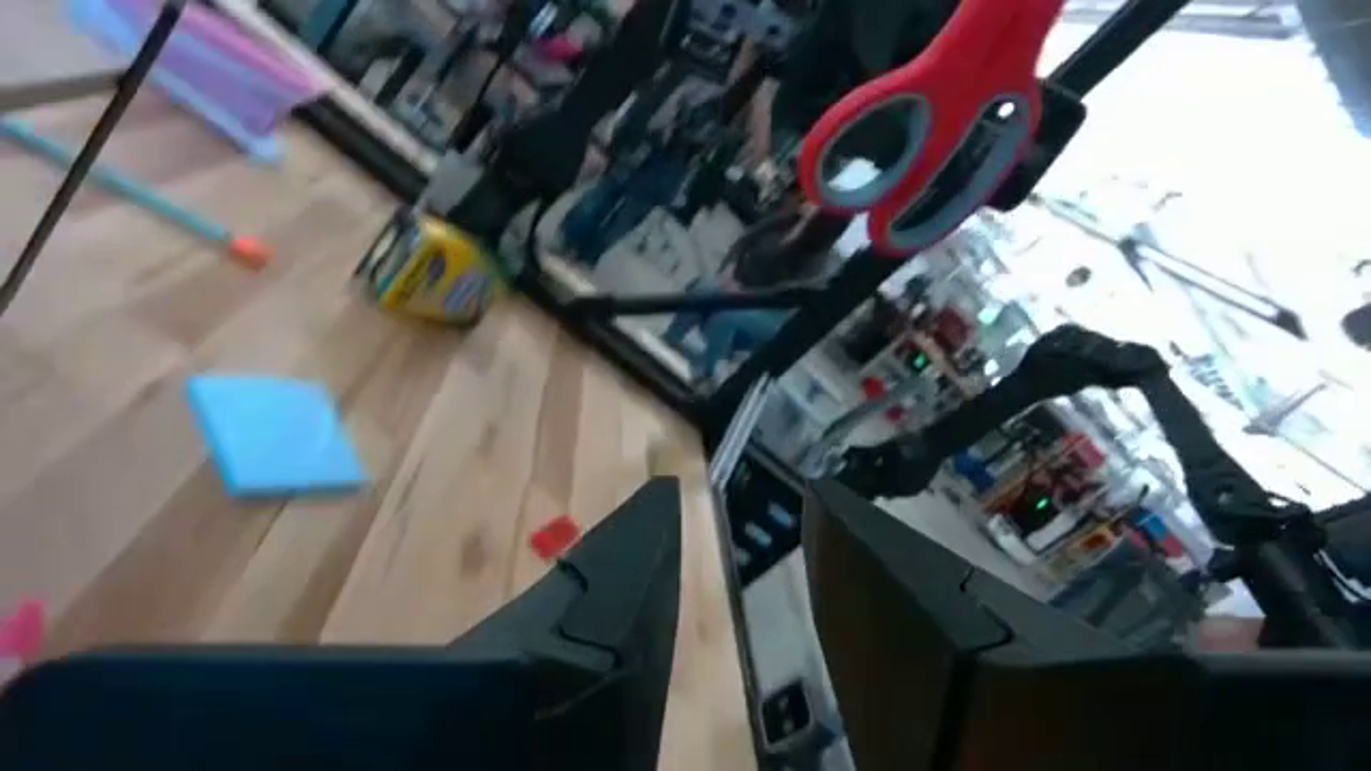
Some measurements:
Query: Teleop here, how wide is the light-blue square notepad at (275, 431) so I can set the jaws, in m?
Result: Somewhere near 0.079 meters.
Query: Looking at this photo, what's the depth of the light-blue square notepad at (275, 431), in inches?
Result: Approximately 15.0 inches.
